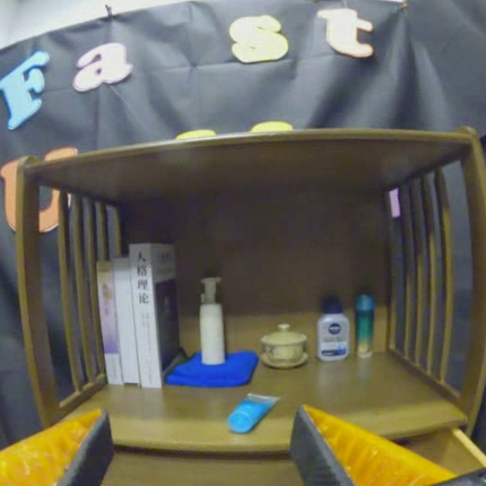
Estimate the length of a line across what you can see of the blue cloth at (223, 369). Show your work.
Physical size ≈ 14.1 cm
Edge pixels: (173, 369), (254, 369)
Apparent size = 254 − 173 = 81 px
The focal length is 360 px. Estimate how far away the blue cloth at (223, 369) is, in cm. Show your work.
Depth = focal length × physical size ÷ apparent size = 360 × 14.1 ÷ 81 = 62.7 cm
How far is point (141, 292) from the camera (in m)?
0.568
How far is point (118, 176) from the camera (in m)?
0.478
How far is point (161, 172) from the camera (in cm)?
47.1
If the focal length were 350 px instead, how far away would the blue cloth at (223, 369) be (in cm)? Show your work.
Depth = focal length × physical size ÷ apparent size = 350 × 14.1 ÷ 81 = 60.9 cm
